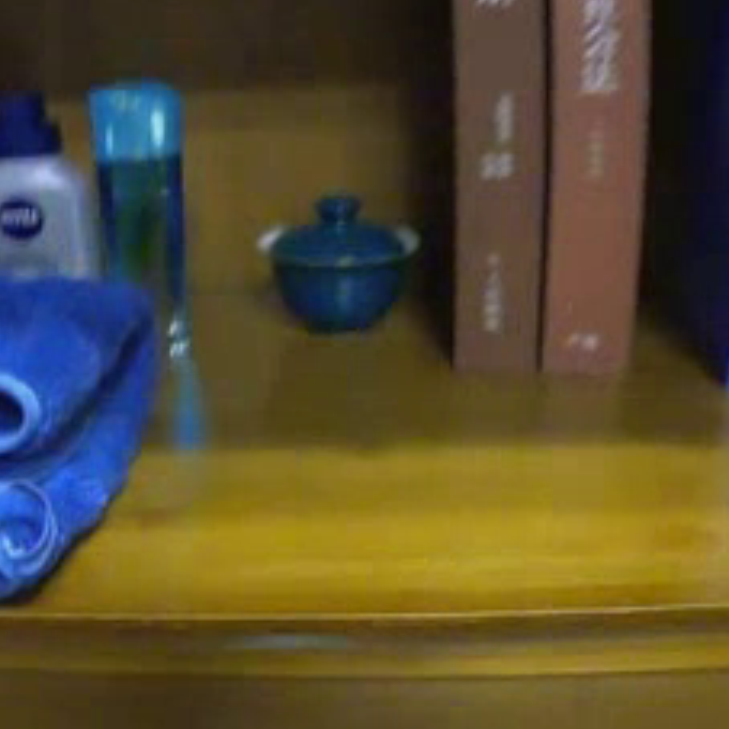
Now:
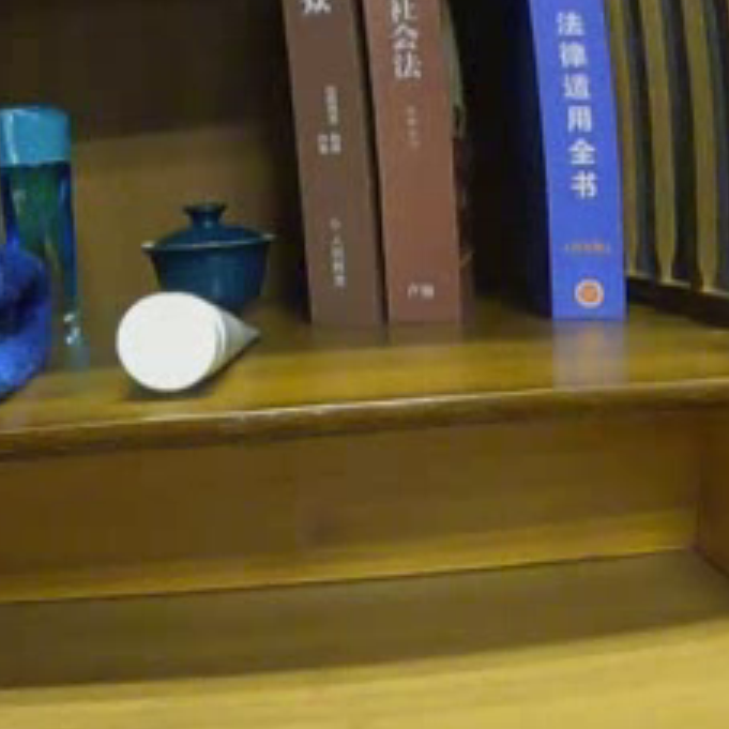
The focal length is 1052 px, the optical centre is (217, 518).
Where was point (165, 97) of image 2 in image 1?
[292, 48]
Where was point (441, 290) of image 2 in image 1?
[606, 342]
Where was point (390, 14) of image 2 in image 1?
[584, 11]
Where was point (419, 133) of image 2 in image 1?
[603, 159]
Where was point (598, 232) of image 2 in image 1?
out of view
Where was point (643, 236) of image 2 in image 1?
out of view
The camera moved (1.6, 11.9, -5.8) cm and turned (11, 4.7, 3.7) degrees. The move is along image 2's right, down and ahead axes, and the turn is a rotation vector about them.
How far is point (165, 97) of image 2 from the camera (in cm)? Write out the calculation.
Same point in image 1: (292, 48)
Lens distortion: too large to triangulate
Depth by eye ≈ 61.4 cm
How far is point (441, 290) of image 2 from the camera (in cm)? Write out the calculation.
Same point in image 1: (606, 342)
Lens distortion: too large to triangulate
Depth by eye ≈ 50.6 cm
